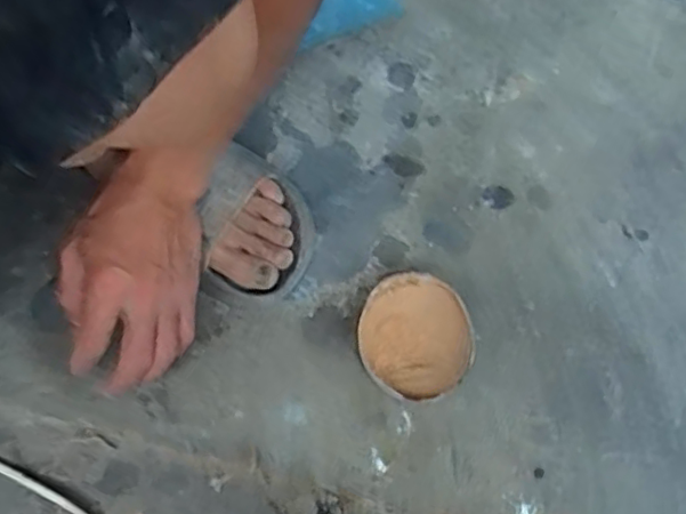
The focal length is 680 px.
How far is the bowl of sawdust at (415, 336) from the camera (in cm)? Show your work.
Opposite edges: (415, 271), (415, 401)
Physical span ≈ 10.5 cm
Apparent span = 401 − 271 = 130 px
Distance from the camera = focal length × physical span / apparent span = 680 × 10.5 / 130 = 54.9 cm
